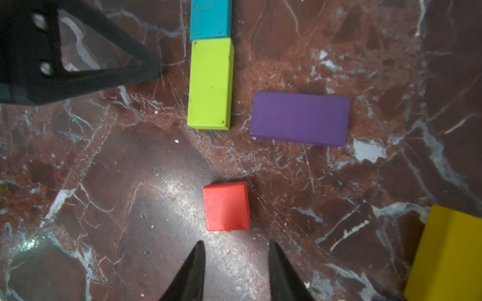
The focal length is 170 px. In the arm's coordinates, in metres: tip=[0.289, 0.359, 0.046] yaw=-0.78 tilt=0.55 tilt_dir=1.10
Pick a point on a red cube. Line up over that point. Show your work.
Red cube: pixel (226, 206)
Where the gripper would land: (241, 232)
Error right in the picture ~ -0.011 m
Error up in the picture ~ 0.016 m
Picture right, in the arm's axes = (cos(yaw), sin(yaw)) = (cos(-0.78), sin(-0.78)) = (0.711, -0.703)
Picture up, in the arm's axes = (-sin(yaw), cos(yaw)) = (0.703, 0.711)
Move = error right * picture right + error up * picture up = -0.011 * (0.711, -0.703) + 0.016 * (0.703, 0.711) = (0.003, 0.019) m
Target = tip + move = (0.289, 0.359) + (0.003, 0.019) = (0.292, 0.378) m
Length of the move = sqrt(0.003**2 + 0.019**2) = 0.019 m
Lined up before moving (within 0.02 m)? 0.019 < 0.02, so yes
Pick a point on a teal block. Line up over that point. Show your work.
Teal block: pixel (211, 13)
Where the gripper would land: (241, 232)
Error right in the picture ~ -0.022 m
Error up in the picture ~ 0.146 m
Picture right, in the arm's axes = (cos(yaw), sin(yaw)) = (cos(-0.78), sin(-0.78)) = (0.711, -0.703)
Picture up, in the arm's axes = (-sin(yaw), cos(yaw)) = (0.703, 0.711)
Move = error right * picture right + error up * picture up = -0.022 * (0.711, -0.703) + 0.146 * (0.703, 0.711) = (0.087, 0.119) m
Target = tip + move = (0.289, 0.359) + (0.087, 0.119) = (0.376, 0.478) m
Length of the move = sqrt(0.087**2 + 0.119**2) = 0.147 m
Lined up before moving (within 0.02 m)? 0.147 >= 0.02, so no
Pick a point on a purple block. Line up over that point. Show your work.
Purple block: pixel (303, 118)
Where the gripper would land: (241, 232)
Error right in the picture ~ 0.041 m
Error up in the picture ~ 0.071 m
Picture right, in the arm's axes = (cos(yaw), sin(yaw)) = (cos(-0.78), sin(-0.78)) = (0.711, -0.703)
Picture up, in the arm's axes = (-sin(yaw), cos(yaw)) = (0.703, 0.711)
Move = error right * picture right + error up * picture up = 0.041 * (0.711, -0.703) + 0.071 * (0.703, 0.711) = (0.079, 0.022) m
Target = tip + move = (0.289, 0.359) + (0.079, 0.022) = (0.368, 0.381) m
Length of the move = sqrt(0.079**2 + 0.022**2) = 0.082 m
Lined up before moving (within 0.02 m)? 0.082 >= 0.02, so no
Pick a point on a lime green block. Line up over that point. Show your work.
Lime green block: pixel (213, 51)
Where the gripper would land: (241, 232)
Error right in the picture ~ -0.021 m
Error up in the picture ~ 0.119 m
Picture right, in the arm's axes = (cos(yaw), sin(yaw)) = (cos(-0.78), sin(-0.78)) = (0.711, -0.703)
Picture up, in the arm's axes = (-sin(yaw), cos(yaw)) = (0.703, 0.711)
Move = error right * picture right + error up * picture up = -0.021 * (0.711, -0.703) + 0.119 * (0.703, 0.711) = (0.069, 0.099) m
Target = tip + move = (0.289, 0.359) + (0.069, 0.099) = (0.358, 0.458) m
Length of the move = sqrt(0.069**2 + 0.099**2) = 0.121 m
Lined up before moving (within 0.02 m)? 0.121 >= 0.02, so no
